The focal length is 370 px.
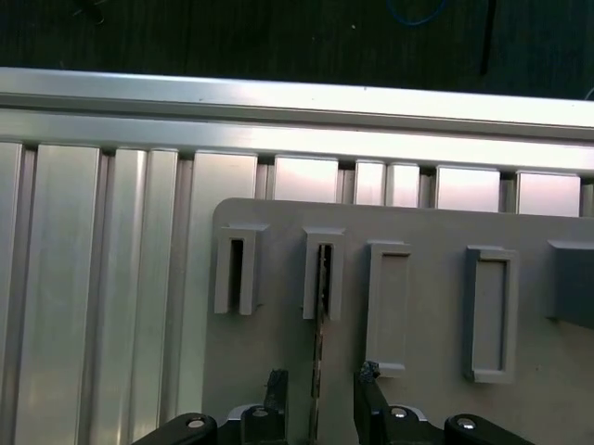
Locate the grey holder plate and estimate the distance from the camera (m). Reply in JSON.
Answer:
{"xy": [279, 270], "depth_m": 0.172}

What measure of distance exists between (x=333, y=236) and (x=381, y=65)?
39.90 inches

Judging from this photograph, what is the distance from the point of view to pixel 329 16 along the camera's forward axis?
40.57 inches

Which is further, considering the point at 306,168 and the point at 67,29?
the point at 67,29

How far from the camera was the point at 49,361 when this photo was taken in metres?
0.18

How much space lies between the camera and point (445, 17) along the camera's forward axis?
3.385 ft

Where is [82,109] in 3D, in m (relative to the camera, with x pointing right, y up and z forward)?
(-0.107, 0.059, 0.182)

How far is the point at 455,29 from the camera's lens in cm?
103.1

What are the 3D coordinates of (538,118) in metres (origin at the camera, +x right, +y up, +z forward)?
(0.119, 0.054, 0.179)

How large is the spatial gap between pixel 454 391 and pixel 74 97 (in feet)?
0.76

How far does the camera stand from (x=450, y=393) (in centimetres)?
16.9

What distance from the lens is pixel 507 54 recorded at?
103.2 centimetres

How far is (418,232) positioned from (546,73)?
116.5cm

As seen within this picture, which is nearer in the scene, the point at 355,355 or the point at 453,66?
the point at 355,355

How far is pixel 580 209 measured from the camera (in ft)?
0.59

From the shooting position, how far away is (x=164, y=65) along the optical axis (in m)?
1.03

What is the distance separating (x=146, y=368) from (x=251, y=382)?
0.173 feet

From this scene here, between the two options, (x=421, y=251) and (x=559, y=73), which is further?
(x=559, y=73)
